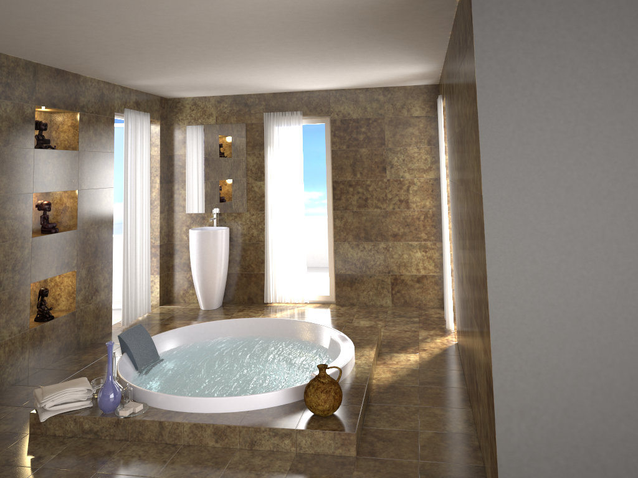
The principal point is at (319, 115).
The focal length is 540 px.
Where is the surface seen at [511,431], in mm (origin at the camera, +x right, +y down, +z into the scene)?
(798, 1311, 2230)

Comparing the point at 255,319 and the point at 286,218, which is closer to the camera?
the point at 255,319

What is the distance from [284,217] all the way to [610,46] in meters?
4.64

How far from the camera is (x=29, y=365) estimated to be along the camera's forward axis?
166 inches

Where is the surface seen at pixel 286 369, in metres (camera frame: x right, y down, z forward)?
(-0.24, 1.90, 4.02)

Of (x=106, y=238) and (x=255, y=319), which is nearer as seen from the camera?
(x=255, y=319)

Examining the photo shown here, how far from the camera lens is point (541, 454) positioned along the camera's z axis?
220 centimetres

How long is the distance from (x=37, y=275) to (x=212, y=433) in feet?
7.12

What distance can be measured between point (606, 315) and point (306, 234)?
6.92 m

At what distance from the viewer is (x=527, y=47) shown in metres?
2.36

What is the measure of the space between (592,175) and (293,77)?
11.8 ft

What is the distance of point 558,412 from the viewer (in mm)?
2206

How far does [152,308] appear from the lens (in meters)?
6.25

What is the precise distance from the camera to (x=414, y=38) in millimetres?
3977

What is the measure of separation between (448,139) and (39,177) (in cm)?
345

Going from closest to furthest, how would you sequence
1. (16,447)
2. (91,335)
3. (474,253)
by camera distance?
1. (474,253)
2. (16,447)
3. (91,335)

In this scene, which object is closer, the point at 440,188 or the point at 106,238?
the point at 106,238

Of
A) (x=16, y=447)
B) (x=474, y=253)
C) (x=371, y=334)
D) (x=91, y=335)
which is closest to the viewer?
(x=474, y=253)

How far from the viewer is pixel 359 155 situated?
6276 millimetres

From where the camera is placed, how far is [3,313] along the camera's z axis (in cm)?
399

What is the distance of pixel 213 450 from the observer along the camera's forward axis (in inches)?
119

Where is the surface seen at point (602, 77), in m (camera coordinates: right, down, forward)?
(1.21, -0.16, 2.30)

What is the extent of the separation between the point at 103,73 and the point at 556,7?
4054 millimetres
